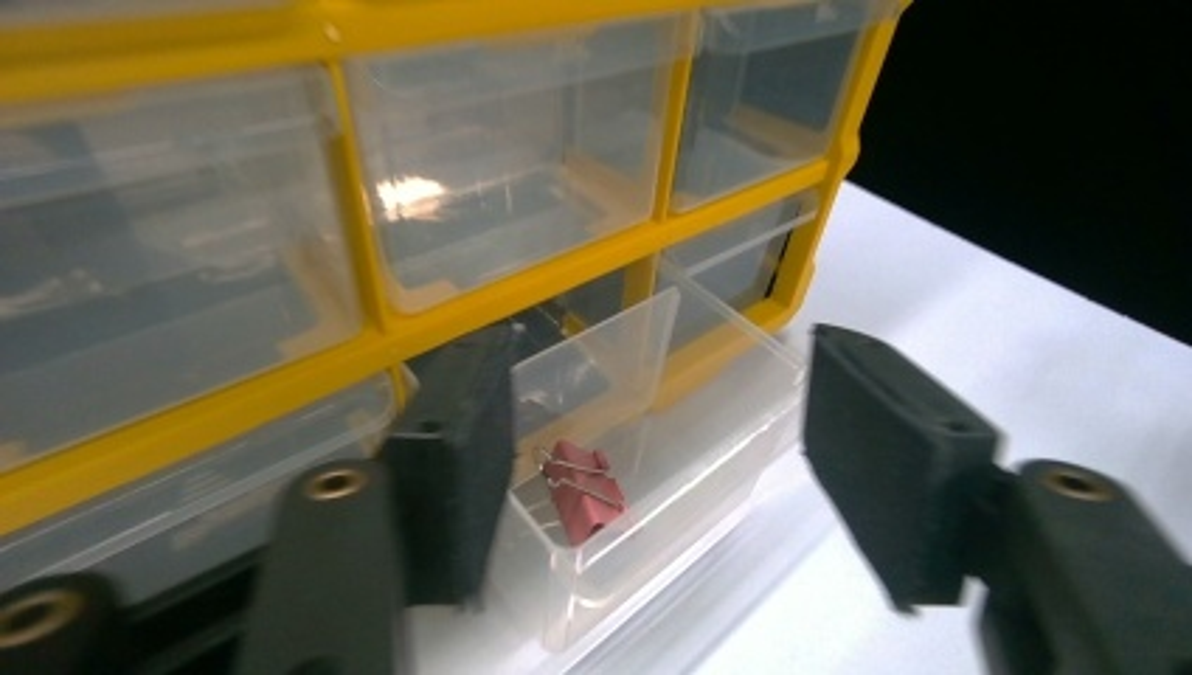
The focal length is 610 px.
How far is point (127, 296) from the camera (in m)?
0.141
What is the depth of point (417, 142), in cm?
16.2
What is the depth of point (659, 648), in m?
0.244
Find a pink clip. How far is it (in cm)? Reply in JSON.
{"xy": [586, 490], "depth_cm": 25.0}
